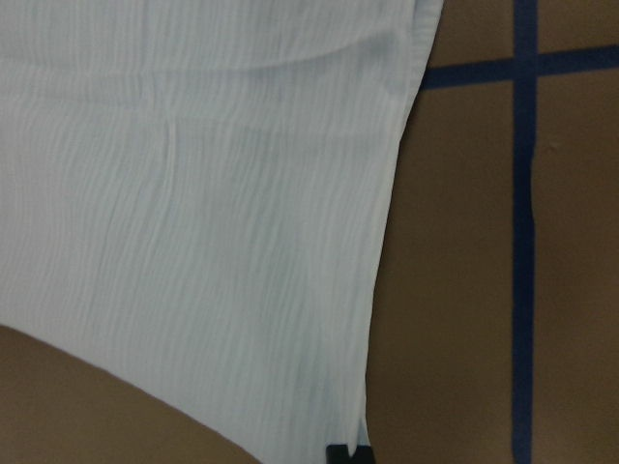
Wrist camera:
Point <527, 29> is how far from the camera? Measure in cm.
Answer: 20.0
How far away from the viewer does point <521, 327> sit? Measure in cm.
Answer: 21.9
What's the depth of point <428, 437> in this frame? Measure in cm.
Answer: 24.0
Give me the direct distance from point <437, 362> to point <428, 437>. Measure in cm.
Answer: 4.3
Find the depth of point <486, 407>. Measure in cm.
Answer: 22.9
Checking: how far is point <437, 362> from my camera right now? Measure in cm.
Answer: 23.3
